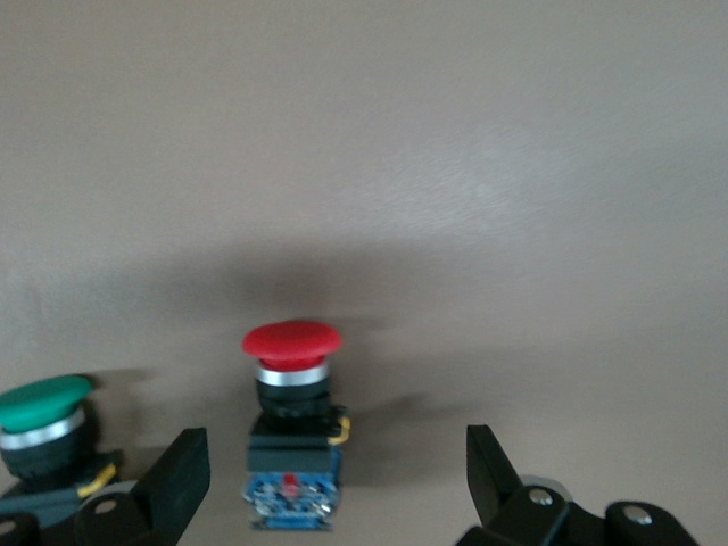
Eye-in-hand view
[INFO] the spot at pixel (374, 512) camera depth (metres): 0.20
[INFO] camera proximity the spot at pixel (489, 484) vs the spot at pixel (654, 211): spot at pixel (489, 484)
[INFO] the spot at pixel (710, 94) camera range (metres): 0.19
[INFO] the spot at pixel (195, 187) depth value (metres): 0.19
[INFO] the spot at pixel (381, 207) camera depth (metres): 0.19
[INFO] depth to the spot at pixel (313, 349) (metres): 0.18
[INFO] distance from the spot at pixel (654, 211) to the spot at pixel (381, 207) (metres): 0.12
